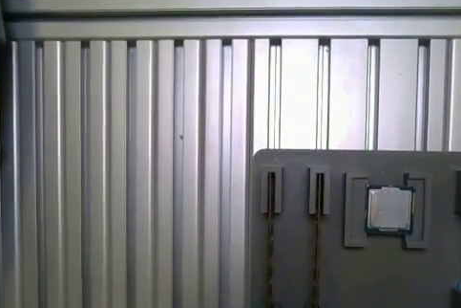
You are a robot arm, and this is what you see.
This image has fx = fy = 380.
Question: Hey, how wide's the processor chip? [mm] A rough figure will do. Just the number.
Answer: 35

Question: How far back from the lens is the grey parts tray? [mm] A rough figure will do. Just the number.
Answer: 298

Question: Tell me how far into the scene the processor chip sits, measured from the camera. [mm] A rough figure will do. Just the number.
Answer: 284

Question: In three-dimensional space, how far apart are the grey parts tray at (396, 277) and the processor chip at (388, 202)? [mm] A rough figure will do. Just the number.
Answer: 62

